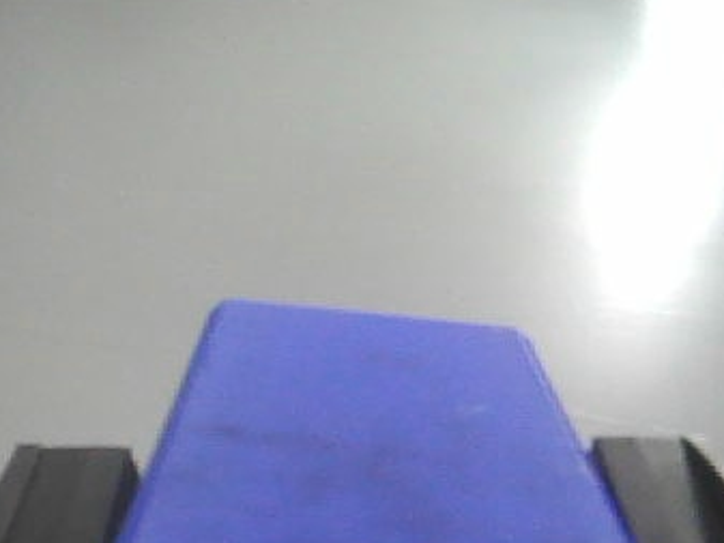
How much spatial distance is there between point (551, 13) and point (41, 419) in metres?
1.840

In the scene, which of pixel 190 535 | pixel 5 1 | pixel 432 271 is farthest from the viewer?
pixel 5 1

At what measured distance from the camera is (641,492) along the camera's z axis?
10.2cm

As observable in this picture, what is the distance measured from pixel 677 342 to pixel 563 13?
133.8cm

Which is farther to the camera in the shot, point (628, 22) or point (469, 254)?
point (628, 22)

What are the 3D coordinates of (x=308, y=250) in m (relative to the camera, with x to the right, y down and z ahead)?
(-0.092, -0.037, 1.801)

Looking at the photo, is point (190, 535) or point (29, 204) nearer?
point (190, 535)

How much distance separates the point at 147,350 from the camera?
1.561 metres

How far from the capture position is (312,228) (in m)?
1.856

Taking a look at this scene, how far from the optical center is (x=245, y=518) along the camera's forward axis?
88mm

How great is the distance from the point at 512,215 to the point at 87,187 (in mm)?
771

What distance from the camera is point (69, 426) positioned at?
142.7 centimetres

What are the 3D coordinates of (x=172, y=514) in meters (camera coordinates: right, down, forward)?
(-0.015, 0.020, 0.087)

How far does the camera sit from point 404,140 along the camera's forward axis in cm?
214.2

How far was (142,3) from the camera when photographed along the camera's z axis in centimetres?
259.1

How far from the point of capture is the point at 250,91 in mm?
2261

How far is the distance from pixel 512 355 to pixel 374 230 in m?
1.751

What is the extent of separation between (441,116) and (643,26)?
2.682 ft

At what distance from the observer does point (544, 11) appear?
2.773 meters

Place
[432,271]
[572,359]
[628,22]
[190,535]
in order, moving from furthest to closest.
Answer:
1. [628,22]
2. [432,271]
3. [572,359]
4. [190,535]

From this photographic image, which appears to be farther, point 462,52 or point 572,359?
point 462,52

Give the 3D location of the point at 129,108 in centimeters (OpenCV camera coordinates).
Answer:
(-47.3, -33.4, 215.1)
